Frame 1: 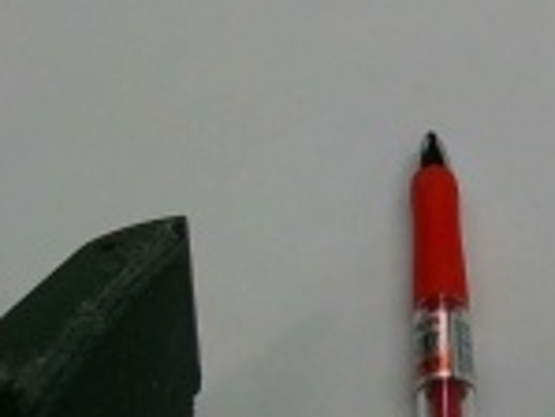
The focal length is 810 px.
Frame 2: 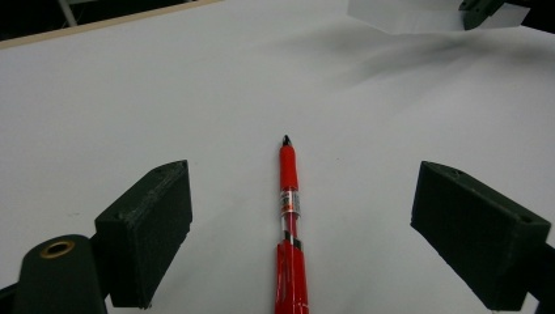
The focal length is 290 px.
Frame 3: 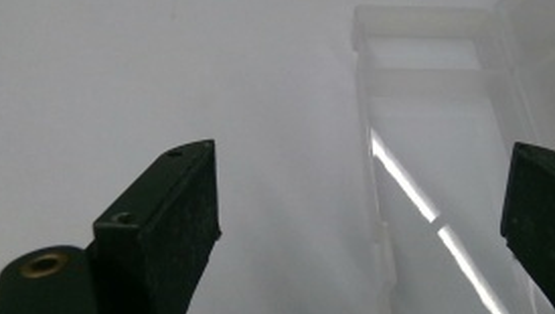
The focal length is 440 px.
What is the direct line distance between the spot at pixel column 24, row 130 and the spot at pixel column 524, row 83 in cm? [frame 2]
49.0 cm
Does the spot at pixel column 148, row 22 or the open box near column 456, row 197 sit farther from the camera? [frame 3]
The spot at pixel column 148, row 22
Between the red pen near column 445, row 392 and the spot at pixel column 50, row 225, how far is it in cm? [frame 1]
10.7 cm
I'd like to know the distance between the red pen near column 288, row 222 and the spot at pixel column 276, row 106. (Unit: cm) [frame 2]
12.7 cm
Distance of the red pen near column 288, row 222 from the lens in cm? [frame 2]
17.0 cm
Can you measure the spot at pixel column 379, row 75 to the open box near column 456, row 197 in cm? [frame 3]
7.2 cm
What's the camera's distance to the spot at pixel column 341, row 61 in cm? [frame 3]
22.7 cm
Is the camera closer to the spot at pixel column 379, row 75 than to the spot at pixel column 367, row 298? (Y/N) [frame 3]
N
